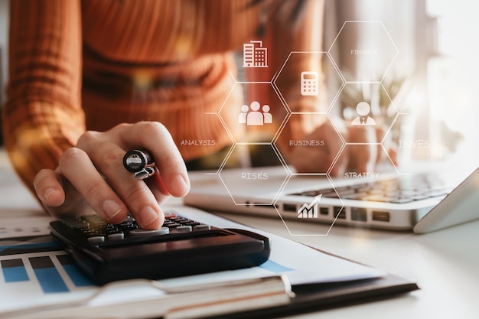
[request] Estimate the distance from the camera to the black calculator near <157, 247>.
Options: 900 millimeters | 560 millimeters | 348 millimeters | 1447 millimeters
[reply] 560 millimeters
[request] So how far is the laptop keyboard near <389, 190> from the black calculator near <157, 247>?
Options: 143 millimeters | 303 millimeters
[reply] 303 millimeters
